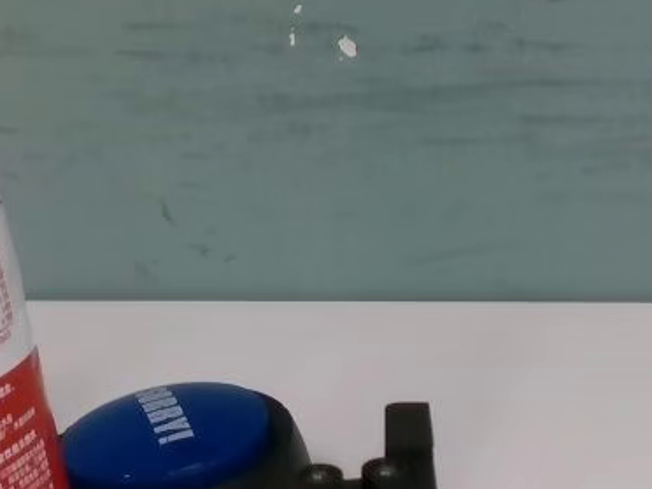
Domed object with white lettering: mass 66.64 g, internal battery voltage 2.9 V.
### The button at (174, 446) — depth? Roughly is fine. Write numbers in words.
thirty-one centimetres

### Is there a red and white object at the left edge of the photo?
Yes, a red and white object is partly visible at the left edge.

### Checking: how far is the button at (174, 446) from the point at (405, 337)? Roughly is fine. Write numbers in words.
eighteen centimetres

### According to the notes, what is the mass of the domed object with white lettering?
Its mass is 66.64 g.

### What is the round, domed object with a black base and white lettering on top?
It is a blue push button.

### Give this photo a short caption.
Blue button on a white table

